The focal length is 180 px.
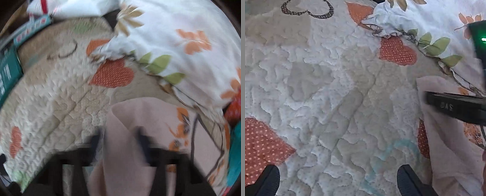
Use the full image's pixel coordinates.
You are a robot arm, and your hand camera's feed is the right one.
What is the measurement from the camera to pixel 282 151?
16.3 centimetres

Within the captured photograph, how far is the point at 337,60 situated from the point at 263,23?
14.8cm

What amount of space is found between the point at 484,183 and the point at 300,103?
0.239 meters

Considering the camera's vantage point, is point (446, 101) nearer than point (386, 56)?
Yes

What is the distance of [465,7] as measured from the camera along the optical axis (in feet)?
1.061

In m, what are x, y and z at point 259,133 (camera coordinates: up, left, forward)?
(-0.036, 0.111, 0.164)

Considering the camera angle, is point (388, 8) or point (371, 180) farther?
point (388, 8)

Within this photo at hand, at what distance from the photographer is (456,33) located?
0.343 metres

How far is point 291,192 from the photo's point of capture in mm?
143

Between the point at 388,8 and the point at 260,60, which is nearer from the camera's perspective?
the point at 260,60

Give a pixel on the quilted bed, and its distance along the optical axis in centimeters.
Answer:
(312, 86), 22.5 centimeters

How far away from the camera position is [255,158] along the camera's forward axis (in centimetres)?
14.7

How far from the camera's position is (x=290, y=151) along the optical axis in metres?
0.167

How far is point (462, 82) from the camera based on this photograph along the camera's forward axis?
0.381m

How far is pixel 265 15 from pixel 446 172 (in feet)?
1.282

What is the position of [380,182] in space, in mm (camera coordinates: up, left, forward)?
(-98, -20, 193)

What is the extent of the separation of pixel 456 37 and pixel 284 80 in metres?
0.354

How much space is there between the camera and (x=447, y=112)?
174 millimetres
